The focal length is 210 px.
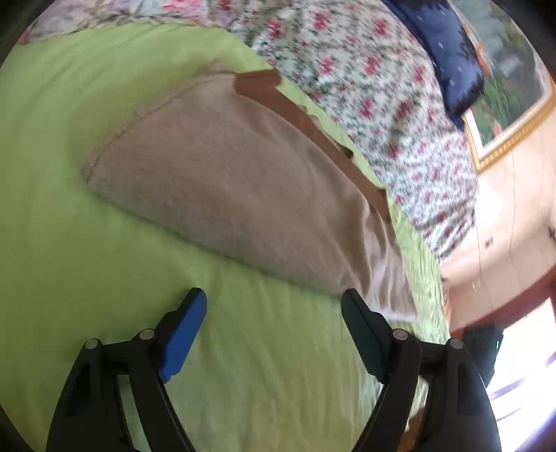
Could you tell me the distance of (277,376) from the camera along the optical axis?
119 millimetres

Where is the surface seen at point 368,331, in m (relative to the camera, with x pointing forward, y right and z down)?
(0.078, 0.040, 0.041)

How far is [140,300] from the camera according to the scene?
0.090 metres

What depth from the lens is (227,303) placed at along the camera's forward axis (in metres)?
0.124

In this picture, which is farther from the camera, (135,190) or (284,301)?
(284,301)

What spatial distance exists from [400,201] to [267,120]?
607 millimetres

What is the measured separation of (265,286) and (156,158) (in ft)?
0.383

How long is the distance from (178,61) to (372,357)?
13.55 inches

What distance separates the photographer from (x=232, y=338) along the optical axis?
0.113m

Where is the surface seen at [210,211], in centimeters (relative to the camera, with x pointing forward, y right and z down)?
(13.6, -4.2, -1.5)

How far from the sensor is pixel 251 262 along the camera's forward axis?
152 millimetres

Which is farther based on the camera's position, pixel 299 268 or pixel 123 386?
pixel 299 268

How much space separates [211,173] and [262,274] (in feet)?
0.267

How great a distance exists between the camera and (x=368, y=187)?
1.314 ft

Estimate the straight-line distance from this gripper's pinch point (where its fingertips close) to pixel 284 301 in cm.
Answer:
3.0

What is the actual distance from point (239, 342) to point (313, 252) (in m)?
0.100

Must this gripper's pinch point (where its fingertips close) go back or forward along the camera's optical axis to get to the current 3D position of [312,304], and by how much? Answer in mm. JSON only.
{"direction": "forward", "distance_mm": 43}

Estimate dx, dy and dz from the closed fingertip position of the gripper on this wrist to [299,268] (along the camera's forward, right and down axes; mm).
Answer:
(40, 20, -7)

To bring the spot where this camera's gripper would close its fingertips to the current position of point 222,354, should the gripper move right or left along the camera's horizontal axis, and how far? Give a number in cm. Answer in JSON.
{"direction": "left", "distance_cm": 2.9}

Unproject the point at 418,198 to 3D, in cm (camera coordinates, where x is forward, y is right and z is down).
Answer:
(62.0, 50.5, -12.6)

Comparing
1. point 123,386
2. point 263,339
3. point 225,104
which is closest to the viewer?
point 123,386

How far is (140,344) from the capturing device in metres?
0.062

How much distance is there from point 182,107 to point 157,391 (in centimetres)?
19.6

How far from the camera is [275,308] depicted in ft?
0.480

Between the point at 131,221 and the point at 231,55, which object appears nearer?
the point at 131,221

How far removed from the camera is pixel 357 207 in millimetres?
241

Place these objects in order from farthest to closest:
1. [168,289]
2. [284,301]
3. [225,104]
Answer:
[225,104]
[284,301]
[168,289]
